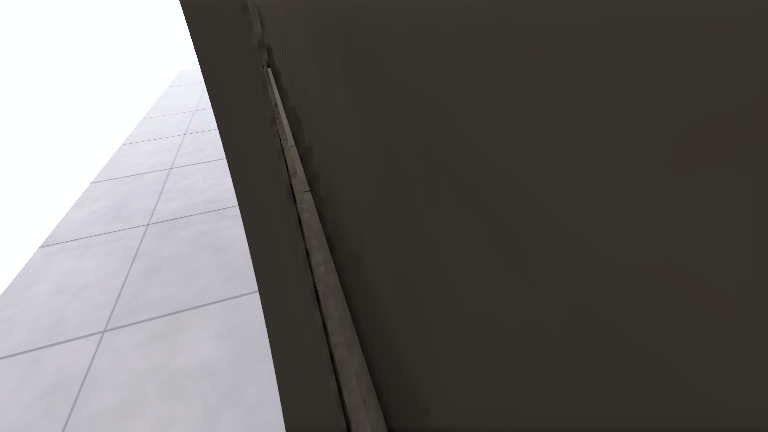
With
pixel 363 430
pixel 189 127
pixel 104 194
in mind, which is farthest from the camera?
pixel 189 127

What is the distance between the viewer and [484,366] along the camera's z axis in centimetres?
20.2

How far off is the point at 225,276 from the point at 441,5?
1250mm

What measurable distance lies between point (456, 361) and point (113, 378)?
1.05 metres

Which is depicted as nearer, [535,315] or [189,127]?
[535,315]

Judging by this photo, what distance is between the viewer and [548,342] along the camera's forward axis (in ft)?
0.45

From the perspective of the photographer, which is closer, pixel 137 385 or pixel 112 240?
pixel 137 385

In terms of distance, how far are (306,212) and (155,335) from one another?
0.57m

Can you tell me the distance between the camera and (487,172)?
0.501 feet

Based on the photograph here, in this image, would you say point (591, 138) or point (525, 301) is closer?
point (591, 138)

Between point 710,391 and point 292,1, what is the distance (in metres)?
0.77

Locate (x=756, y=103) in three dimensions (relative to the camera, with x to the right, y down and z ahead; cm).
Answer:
(6.3, -1.9, 6.3)

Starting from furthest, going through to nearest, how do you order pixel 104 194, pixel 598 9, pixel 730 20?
pixel 104 194
pixel 598 9
pixel 730 20

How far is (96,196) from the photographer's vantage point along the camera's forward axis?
1.83 m

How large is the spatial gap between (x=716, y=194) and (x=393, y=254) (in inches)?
11.39

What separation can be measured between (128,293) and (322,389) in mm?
1419

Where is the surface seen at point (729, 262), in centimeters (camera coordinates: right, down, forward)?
(6.7, 0.9, 7.2)

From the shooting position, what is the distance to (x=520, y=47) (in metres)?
0.12

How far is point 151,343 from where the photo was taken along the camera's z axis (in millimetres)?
1025

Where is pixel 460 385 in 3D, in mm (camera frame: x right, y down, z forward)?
(51, 113, 249)

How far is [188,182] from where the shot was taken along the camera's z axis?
6.190ft

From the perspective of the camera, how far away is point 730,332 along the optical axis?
7.5 centimetres

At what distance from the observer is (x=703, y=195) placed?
0.07 m
